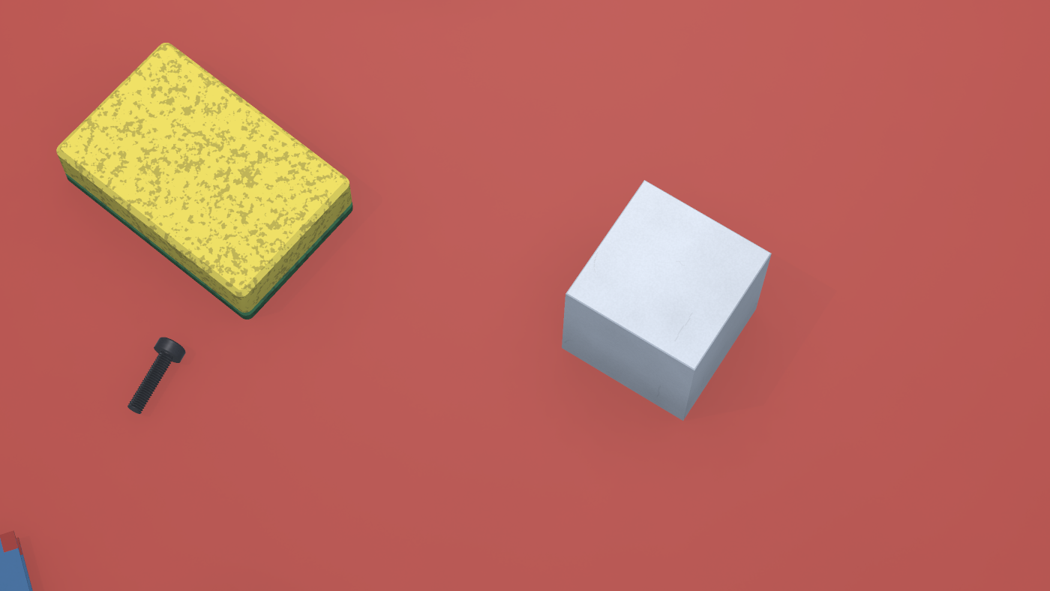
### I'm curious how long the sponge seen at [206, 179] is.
I make the sponge seen at [206, 179] about 10.0cm.

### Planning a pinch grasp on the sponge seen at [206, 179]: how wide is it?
Approximately 6.7cm.

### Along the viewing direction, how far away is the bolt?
Depth: 83.6cm.

